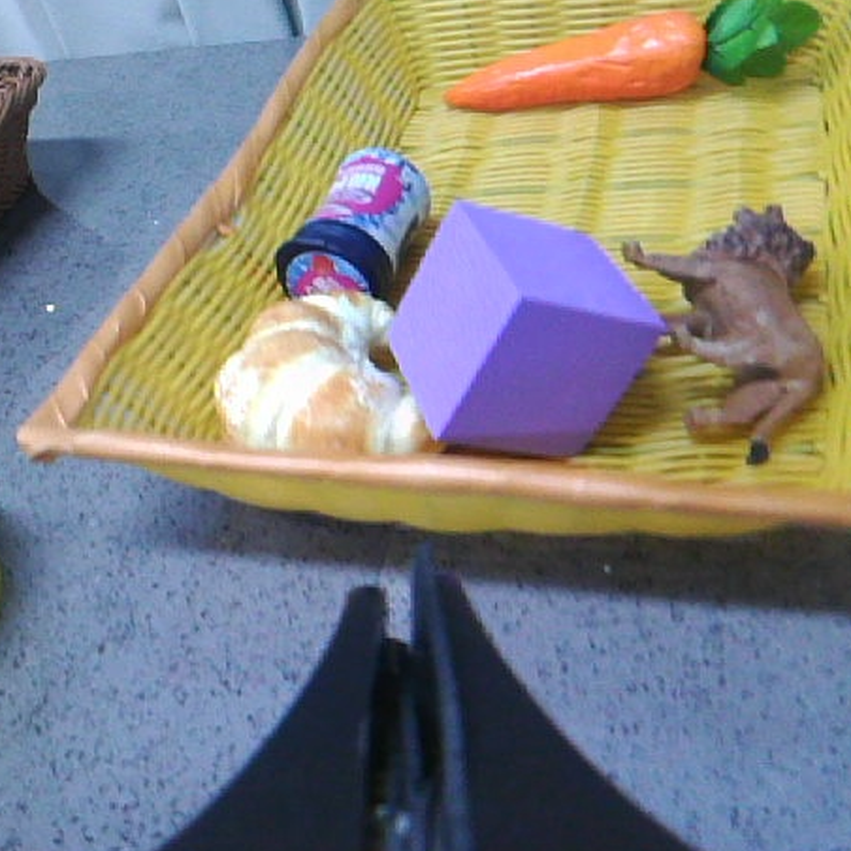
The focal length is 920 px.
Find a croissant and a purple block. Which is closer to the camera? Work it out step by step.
Croissant: pixel (302, 388), depth ≈ 31.0 cm
Purple block: pixel (522, 332), depth ≈ 27.9 cm
Depths: 27.9 < 31.0
Closer to the camera: purple block
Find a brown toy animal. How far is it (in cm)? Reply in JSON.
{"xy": [744, 326], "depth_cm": 32.3}
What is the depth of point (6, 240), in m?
0.550
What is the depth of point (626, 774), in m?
0.253
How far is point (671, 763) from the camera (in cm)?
25.3
